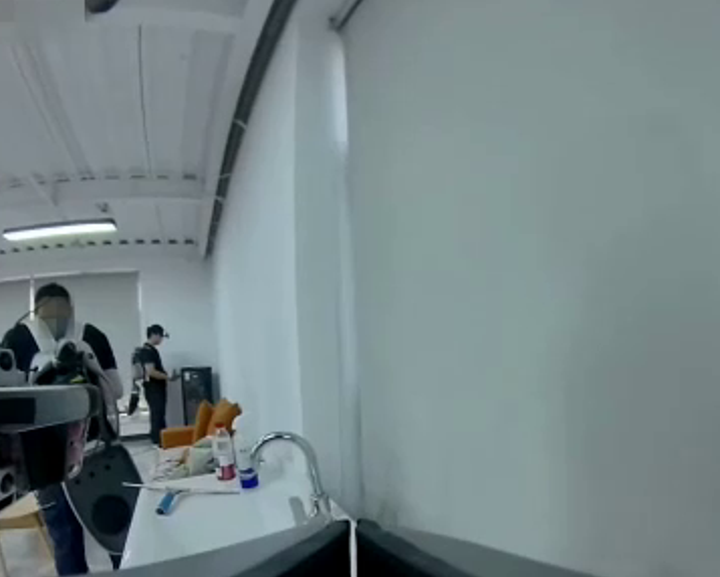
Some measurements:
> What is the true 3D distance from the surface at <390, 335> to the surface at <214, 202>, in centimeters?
264.2 centimeters
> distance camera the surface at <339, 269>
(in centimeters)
94.7 centimeters
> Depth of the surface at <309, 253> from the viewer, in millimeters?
904 millimeters
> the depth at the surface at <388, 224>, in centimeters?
80.2 centimeters
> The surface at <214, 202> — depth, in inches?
109.0 inches
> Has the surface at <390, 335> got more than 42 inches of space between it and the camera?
No
